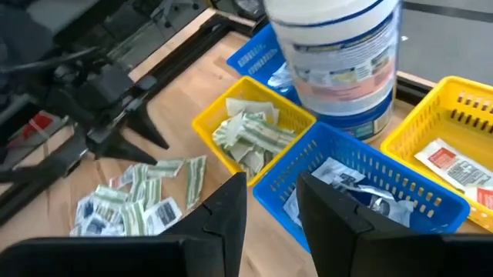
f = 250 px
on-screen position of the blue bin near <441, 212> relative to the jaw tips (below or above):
Below
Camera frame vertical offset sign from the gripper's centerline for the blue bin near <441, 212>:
Down
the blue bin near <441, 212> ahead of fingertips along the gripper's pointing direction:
8.2 centimeters
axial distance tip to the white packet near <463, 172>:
12.1 centimeters
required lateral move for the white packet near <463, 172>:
Right
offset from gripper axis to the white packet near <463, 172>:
20.0 centimeters to the right and 6.2 centimeters down
